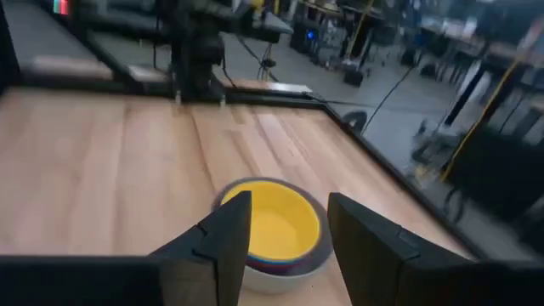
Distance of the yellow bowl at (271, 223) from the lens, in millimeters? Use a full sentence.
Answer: Looking through the camera, the yellow bowl at (271, 223) is about 353 millimeters away.
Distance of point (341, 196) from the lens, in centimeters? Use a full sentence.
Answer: The camera is separated from point (341, 196) by 10.0 centimeters.
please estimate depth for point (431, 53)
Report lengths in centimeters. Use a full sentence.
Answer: The camera is separated from point (431, 53) by 515.6 centimeters.
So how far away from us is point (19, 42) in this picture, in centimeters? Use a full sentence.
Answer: Point (19, 42) sits 54.4 centimeters from the camera.
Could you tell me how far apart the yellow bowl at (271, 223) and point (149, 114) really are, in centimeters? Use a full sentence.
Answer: Going straight from the yellow bowl at (271, 223) to point (149, 114) covers 38.5 centimeters.
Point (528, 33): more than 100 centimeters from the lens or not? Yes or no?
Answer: yes
